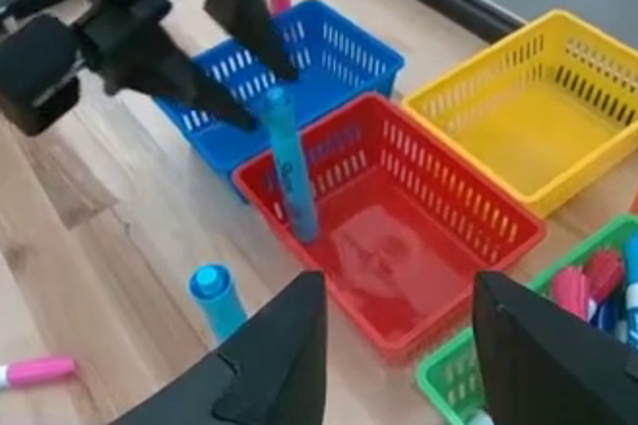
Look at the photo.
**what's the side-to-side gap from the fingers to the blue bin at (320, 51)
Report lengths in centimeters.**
left 2.7 centimeters

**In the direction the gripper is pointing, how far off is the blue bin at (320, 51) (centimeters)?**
42.1 centimeters

